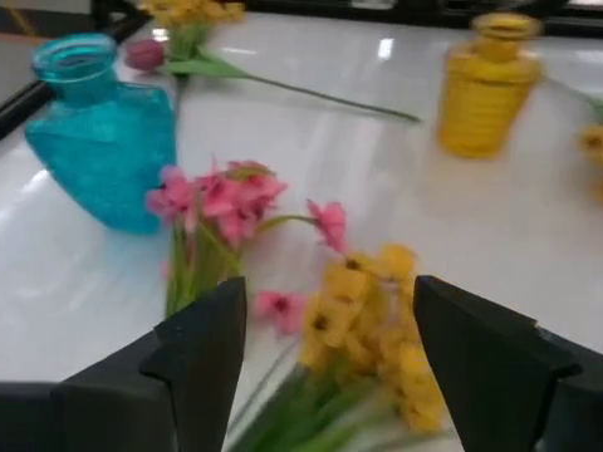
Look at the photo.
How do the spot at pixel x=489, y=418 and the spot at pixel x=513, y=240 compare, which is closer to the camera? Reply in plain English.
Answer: Weighing the spot at pixel x=489, y=418 against the spot at pixel x=513, y=240 for camera distance, the nearer is the spot at pixel x=489, y=418.
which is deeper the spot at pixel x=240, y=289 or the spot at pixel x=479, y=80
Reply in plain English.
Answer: Of the spot at pixel x=240, y=289 and the spot at pixel x=479, y=80, the one sitting further away is the spot at pixel x=479, y=80.
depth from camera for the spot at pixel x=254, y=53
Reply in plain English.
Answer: Looking through the camera, the spot at pixel x=254, y=53 is about 50.6 cm away.
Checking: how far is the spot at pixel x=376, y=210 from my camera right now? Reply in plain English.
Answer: The range from the camera to the spot at pixel x=376, y=210 is 31.8 cm.
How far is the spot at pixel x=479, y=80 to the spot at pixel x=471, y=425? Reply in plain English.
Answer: The straight-line distance between the spot at pixel x=479, y=80 and the spot at pixel x=471, y=425 is 28.6 cm.
